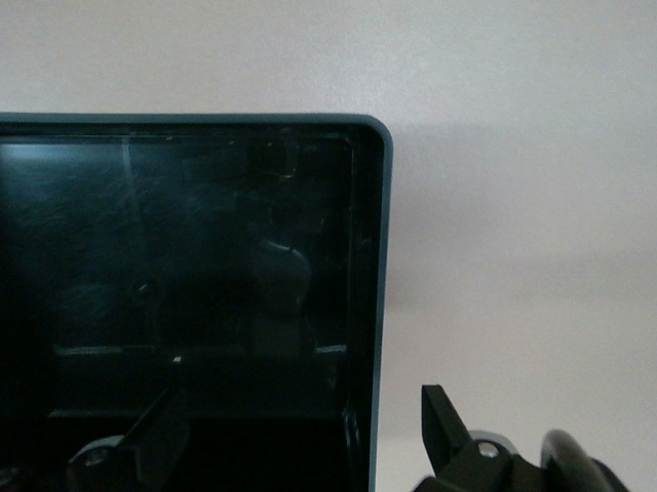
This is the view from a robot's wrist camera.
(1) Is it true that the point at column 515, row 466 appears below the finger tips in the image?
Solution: yes
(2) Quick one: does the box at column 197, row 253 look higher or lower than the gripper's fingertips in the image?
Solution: higher
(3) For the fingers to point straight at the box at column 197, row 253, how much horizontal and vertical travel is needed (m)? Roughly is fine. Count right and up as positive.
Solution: (-0.08, 0.04)
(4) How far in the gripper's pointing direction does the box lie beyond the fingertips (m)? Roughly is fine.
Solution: 0.12
